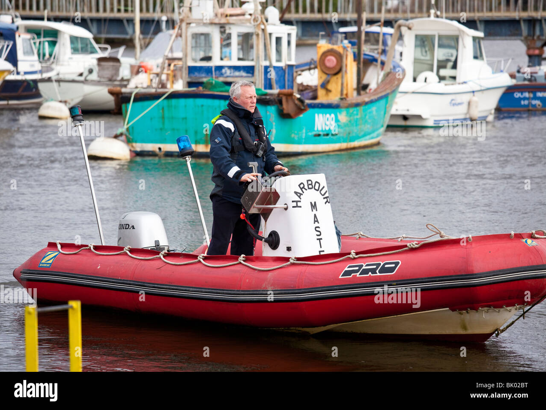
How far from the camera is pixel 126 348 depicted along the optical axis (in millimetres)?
5966

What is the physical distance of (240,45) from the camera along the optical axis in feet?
54.0

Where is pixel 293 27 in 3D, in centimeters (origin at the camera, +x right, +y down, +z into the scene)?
(44, -384, 1772)

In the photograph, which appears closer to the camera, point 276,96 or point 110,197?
point 110,197

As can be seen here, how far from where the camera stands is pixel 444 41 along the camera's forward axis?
23246 mm

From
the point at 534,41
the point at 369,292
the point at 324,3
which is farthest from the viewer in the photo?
the point at 324,3

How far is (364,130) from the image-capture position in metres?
17.4

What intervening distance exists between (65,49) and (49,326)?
86.6 ft

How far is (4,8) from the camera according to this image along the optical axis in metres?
50.1

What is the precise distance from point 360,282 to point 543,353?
144 cm

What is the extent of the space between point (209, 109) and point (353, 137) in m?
3.60

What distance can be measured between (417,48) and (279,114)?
31.5 feet

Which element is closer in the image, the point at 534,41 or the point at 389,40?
the point at 389,40

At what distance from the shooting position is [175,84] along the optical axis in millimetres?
23369

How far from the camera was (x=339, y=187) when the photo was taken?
12.9m

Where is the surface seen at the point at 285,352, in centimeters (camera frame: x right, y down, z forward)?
(9, 106, 589)

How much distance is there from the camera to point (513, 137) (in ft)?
66.3

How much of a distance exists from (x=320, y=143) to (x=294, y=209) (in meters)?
10.4

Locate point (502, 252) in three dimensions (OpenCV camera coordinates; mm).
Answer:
(1488, 309, 5308)

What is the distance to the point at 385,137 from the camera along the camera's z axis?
2024 cm

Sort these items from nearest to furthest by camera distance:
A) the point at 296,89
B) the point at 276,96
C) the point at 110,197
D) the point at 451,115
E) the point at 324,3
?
the point at 110,197, the point at 276,96, the point at 296,89, the point at 451,115, the point at 324,3

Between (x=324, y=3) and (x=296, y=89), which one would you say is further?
(x=324, y=3)
